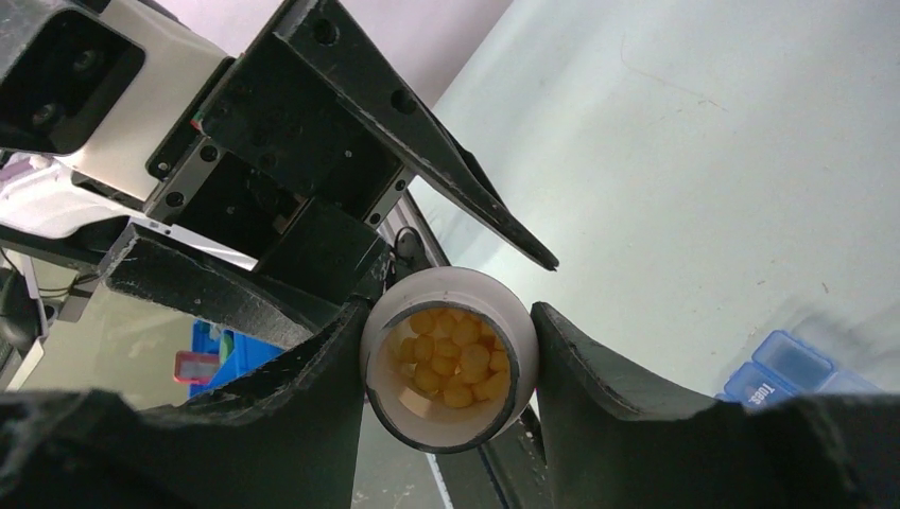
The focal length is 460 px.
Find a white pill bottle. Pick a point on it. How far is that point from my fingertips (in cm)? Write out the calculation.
Where the fingertips would meet: pixel (452, 309), depth ≈ 14.9 cm
White pill bottle: pixel (438, 428), depth ≈ 12.2 cm
Ahead = object depth − fingertip depth = 12.2 − 14.9 = -2.7 cm
Right of the fingertips ≈ -0.3 cm
Down from the fingertips ≈ 2.9 cm
Total distance = √(ahead² + right² + down²) = √((-2.7)² + (-0.3)² + 2.9²) = 4.0 cm
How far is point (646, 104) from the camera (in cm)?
45.0
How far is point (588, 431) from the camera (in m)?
0.085
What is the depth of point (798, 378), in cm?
28.8
